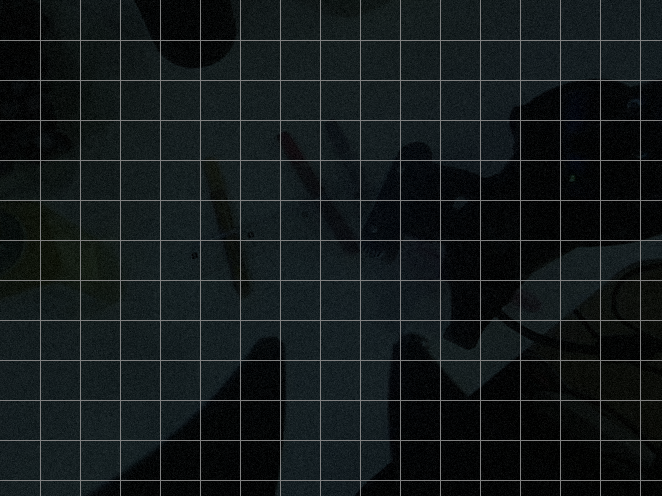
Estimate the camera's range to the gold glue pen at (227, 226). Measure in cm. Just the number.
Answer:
46.7
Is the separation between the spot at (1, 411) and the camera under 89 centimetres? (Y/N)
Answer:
Y
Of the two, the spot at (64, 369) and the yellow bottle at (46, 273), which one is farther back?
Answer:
spot at (64, 369)
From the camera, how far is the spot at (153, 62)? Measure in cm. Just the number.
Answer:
50.5
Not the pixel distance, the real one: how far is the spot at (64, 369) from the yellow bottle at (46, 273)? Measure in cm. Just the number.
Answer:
14.6
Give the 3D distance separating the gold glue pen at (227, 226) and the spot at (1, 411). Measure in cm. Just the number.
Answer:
23.1
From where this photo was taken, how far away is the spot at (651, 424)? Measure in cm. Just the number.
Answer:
111.8
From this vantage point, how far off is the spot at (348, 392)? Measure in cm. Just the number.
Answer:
45.2
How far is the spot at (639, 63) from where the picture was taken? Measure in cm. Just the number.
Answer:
53.2
